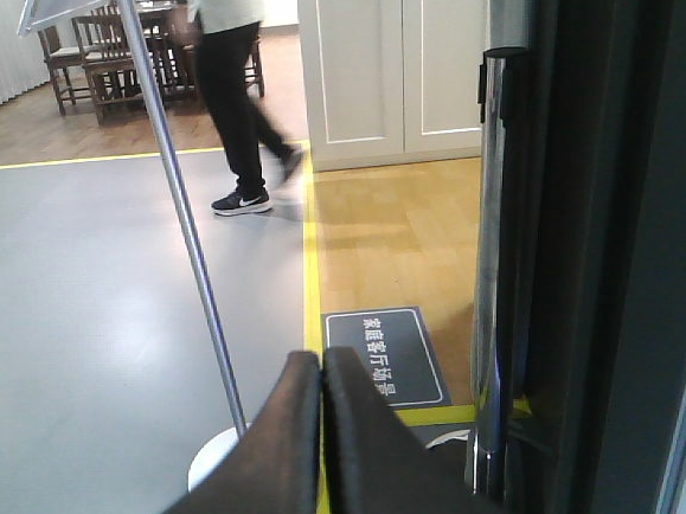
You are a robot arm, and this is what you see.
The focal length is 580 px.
Comparing pixel (24, 254) and pixel (347, 484), the smaller distance from the camera belongs to pixel (347, 484).
Relative to the camera, pixel (130, 308) sits at a depth of one hundred ninety-seven centimetres.
Of pixel (423, 423) and pixel (306, 33), the one nearer the lens is pixel (423, 423).
Along the camera's viewing axis, pixel (38, 244) is two hundred fifty centimetres out.
Looking through the camera, pixel (602, 269) is about thirty-four centimetres away.
Measured point to point, pixel (38, 244) and pixel (130, 308) are eighty-three centimetres apart.
